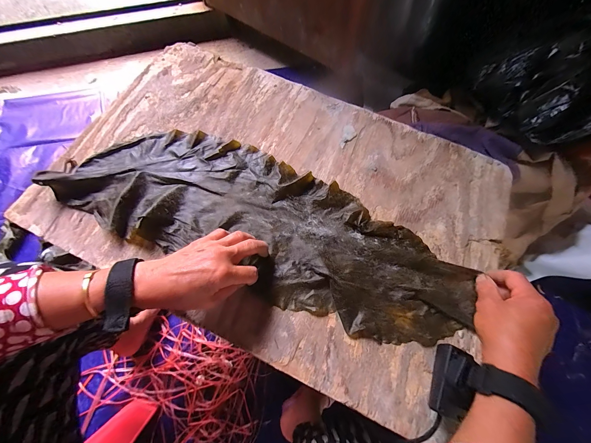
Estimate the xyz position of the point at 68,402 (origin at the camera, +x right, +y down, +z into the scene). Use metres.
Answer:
(-0.305, 0.244, 0.334)

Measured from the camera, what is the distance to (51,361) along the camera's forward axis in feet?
1.023

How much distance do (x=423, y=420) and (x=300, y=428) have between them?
268 mm

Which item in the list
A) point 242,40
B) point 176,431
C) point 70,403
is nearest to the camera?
point 70,403

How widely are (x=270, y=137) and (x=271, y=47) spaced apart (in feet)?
2.837

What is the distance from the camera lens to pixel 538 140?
0.577 meters

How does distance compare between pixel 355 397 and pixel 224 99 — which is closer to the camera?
pixel 355 397

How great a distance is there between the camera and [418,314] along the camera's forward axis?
1.097 ft

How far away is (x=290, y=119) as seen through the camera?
45.9cm

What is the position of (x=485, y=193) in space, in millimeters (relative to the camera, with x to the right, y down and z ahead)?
(316, -47, 413)

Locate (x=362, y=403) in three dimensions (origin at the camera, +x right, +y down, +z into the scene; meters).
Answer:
(0.081, 0.219, 0.298)

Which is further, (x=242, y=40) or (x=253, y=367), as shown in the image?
(x=242, y=40)

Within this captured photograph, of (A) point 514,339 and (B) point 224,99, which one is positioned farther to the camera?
(B) point 224,99

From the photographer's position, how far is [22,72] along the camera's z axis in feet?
3.491

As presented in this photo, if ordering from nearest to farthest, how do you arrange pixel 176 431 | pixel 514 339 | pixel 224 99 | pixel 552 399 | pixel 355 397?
pixel 514 339
pixel 355 397
pixel 224 99
pixel 176 431
pixel 552 399

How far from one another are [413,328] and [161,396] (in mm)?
641

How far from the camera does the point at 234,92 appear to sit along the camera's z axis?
1.573 feet

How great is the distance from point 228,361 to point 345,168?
572mm

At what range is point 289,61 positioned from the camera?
3.528ft

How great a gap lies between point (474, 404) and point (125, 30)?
1.560 meters

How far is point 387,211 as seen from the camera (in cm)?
39.3

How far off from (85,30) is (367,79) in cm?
118.6

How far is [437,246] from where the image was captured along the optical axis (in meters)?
0.373
